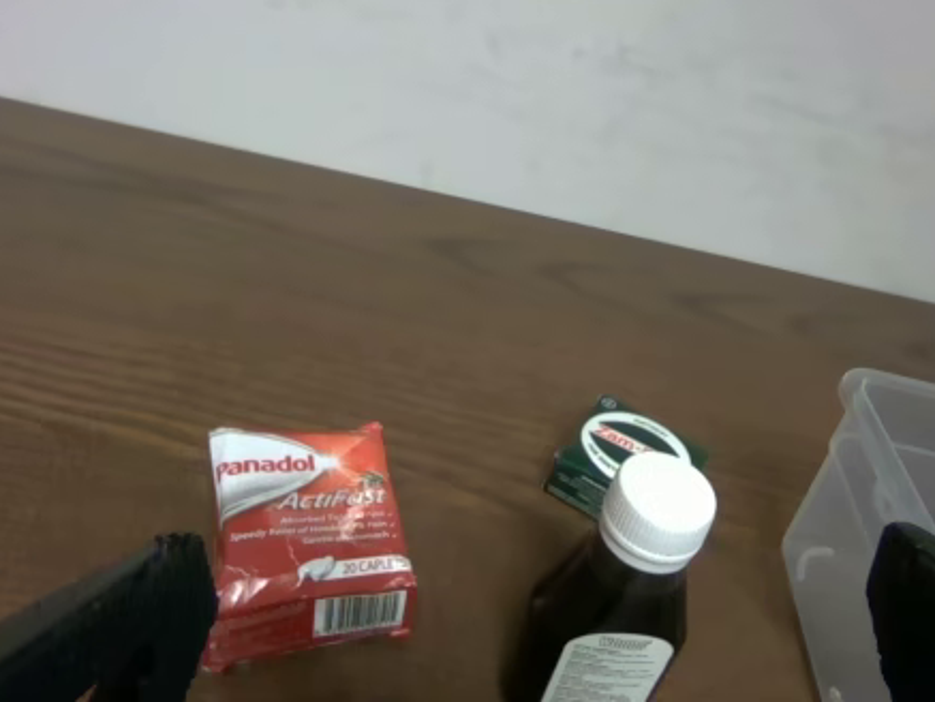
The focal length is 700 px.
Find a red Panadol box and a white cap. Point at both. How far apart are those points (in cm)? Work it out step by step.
Red Panadol box: pixel (309, 531), depth ≈ 24.7 cm
White cap: pixel (660, 506), depth ≈ 19.3 cm
Gap in the image plane ≈ 11.7 cm
Depth gap = 24.7 − 19.3 = 5.4 cm
Distance = √(gap in the image plane² + depth gap²) = √(11.7² + 5.4²) = 12.9 cm
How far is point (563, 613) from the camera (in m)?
0.216
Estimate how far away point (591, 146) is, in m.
0.583
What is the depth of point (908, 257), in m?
0.631
